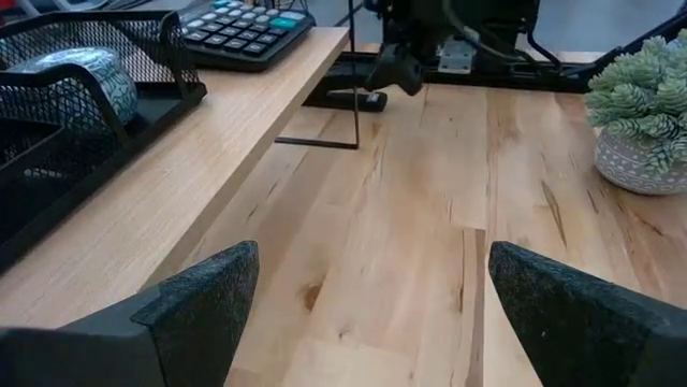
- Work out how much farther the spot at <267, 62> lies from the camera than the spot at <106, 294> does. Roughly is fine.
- I'd say 6 inches.
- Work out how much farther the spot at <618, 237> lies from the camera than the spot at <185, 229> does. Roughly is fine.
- I'd say 7 inches.
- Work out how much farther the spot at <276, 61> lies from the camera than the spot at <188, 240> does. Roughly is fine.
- I'd say 5 inches.
